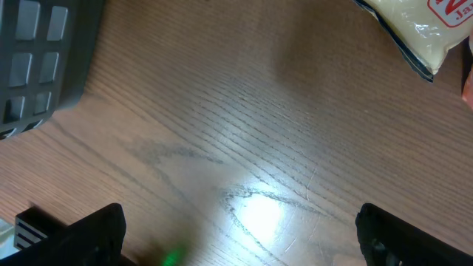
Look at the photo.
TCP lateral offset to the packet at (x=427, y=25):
Right: 105 millimetres
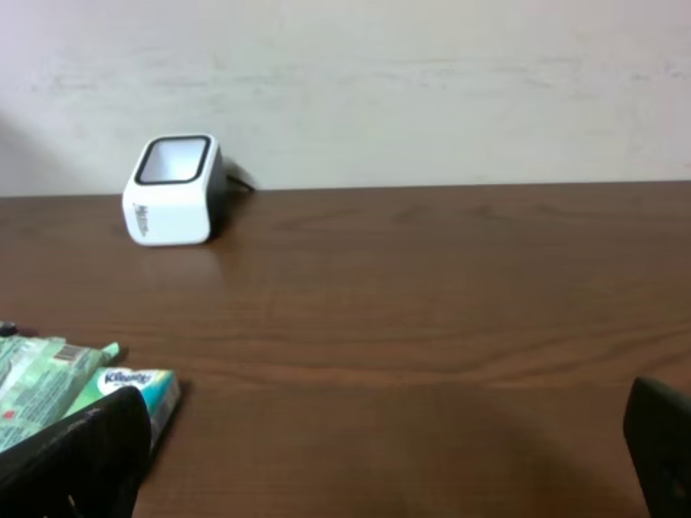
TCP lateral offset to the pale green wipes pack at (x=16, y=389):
Left: 224 millimetres
